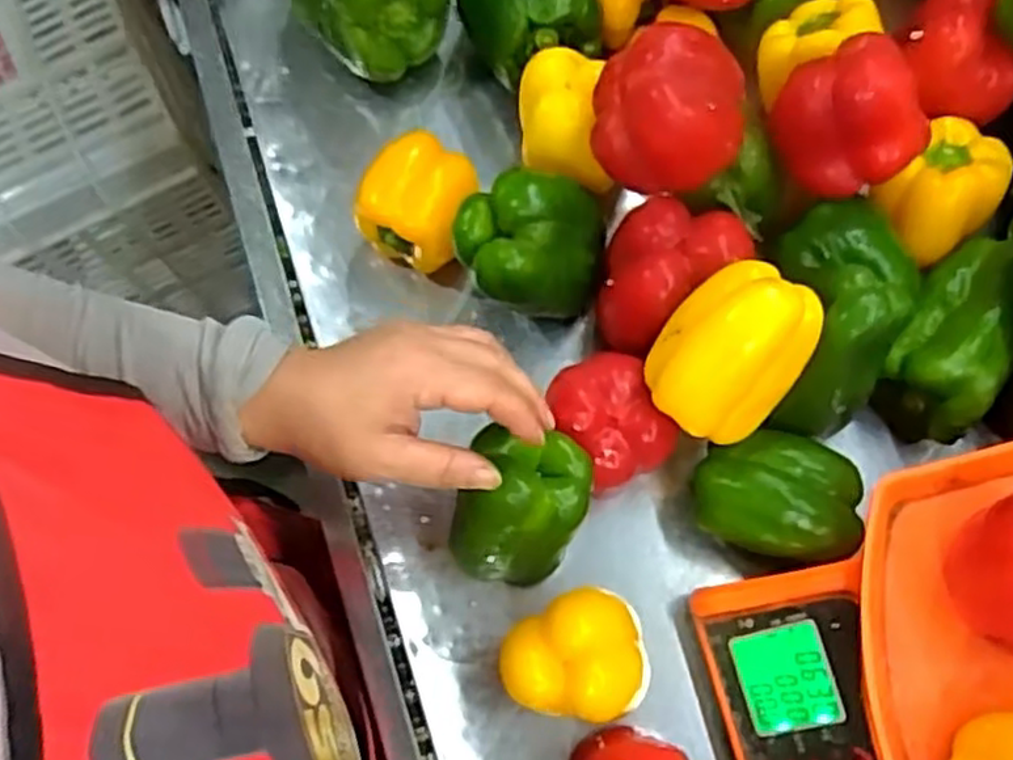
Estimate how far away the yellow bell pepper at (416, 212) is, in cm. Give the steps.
Edge pixels: (438, 139), (386, 257)
Real size ≈ 8.5 cm
Size in pixels = √((438 - 386)² + (257 - 139)²) = 129 px
Focal length ≈ 860 px
Distance = focal length × real size / size in pixels = 860 × 8.5 / 129 = 56.7 cm
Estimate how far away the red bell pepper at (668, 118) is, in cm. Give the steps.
Edge pixels: (668, 21), (668, 195)
Real size ≈ 10.2 cm
Size in pixels = 195 - 21 = 174 px
Distance = focal length × real size / size in pixels = 860 × 10.2 / 174 = 50.4 cm
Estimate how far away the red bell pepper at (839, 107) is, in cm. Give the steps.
Edge pixels: (776, 153), (916, 83)
Real size ≈ 9.3 cm
Size in pixels = √((916 - 776)² + (153 - 83)²) = 157 px
Distance = focal length × real size / size in pixels = 860 × 9.3 / 157 = 50.9 cm
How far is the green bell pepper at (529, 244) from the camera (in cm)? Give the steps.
Edge pixels: (529, 169), (529, 317)
Real size ≈ 9.3 cm
Size in pixels = 317 - 169 = 148 px
Distance = focal length × real size / size in pixels = 860 × 9.3 / 148 = 54.0 cm
